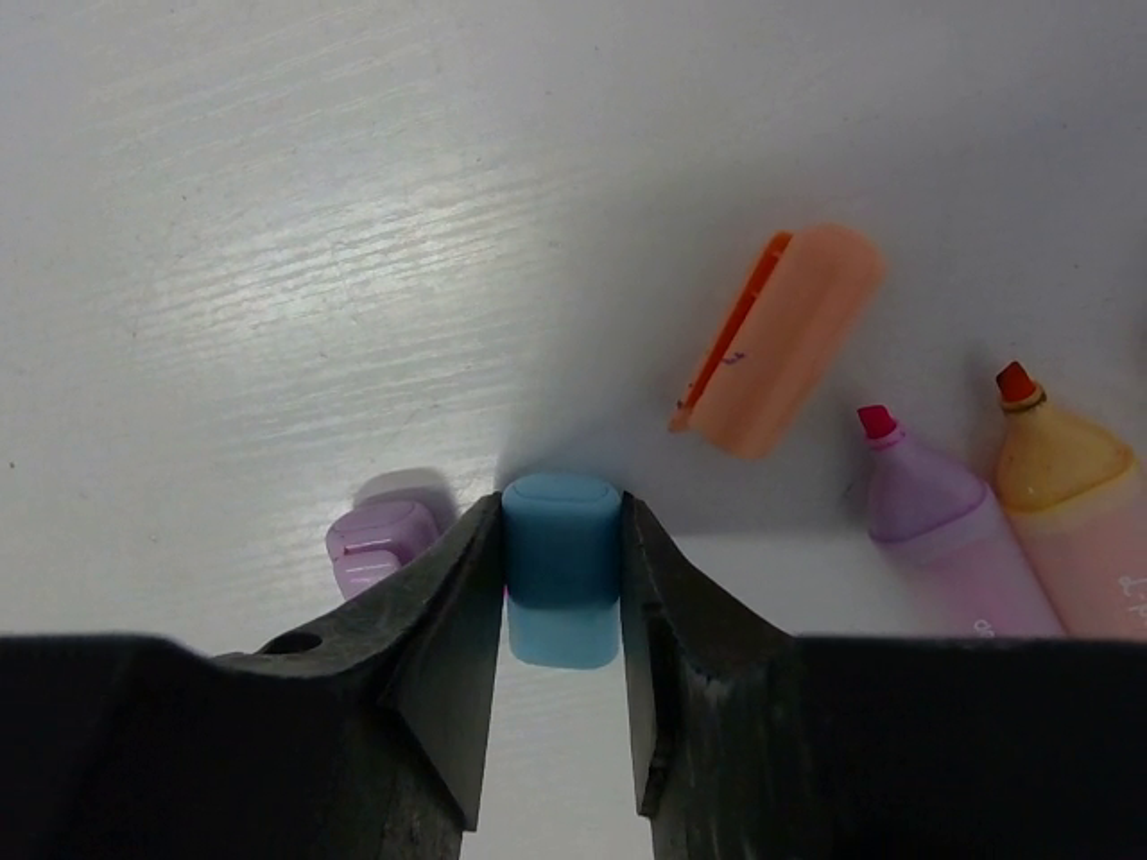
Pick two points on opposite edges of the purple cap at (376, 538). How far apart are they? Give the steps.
Real size ~ 2.2 cm
Edges: (333, 565), (427, 509)
Apparent size = sqrt((427 - 333)**2 + (565 - 509)**2) = 109 px
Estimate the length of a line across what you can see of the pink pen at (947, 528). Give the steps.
Real size ~ 2.2 cm
Edges: (890, 558), (997, 503)
Apparent size = sqrt((997 - 890)**2 + (558 - 503)**2) = 120 px
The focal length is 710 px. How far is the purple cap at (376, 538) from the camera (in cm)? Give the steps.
Distance from the camera = focal length * real size / apparent size = 710 * 2.2 / 109 = 14.3 cm
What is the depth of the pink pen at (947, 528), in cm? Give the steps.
Distance from the camera = focal length * real size / apparent size = 710 * 2.2 / 120 = 13.0 cm
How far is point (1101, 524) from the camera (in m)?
0.127
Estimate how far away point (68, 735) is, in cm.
3.1
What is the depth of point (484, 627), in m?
0.114
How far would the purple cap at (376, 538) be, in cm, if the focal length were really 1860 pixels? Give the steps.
Distance from the camera = focal length * real size / apparent size = 1860 * 2.2 / 109 = 37.5 cm
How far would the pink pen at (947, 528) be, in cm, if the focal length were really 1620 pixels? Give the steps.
Distance from the camera = focal length * real size / apparent size = 1620 * 2.2 / 120 = 29.7 cm
